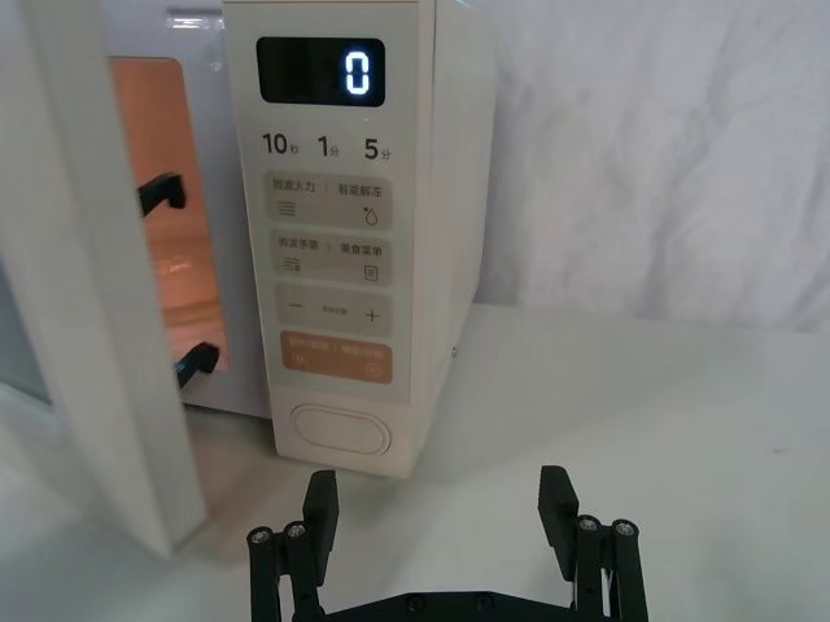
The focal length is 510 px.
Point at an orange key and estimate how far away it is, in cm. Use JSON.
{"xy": [336, 355], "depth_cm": 25.4}
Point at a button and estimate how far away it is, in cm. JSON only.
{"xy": [340, 429], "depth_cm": 27.5}
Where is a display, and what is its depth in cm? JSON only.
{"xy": [320, 69], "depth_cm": 19.6}
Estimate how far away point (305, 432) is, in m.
0.28
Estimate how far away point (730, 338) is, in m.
0.47
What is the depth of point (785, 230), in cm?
51.3
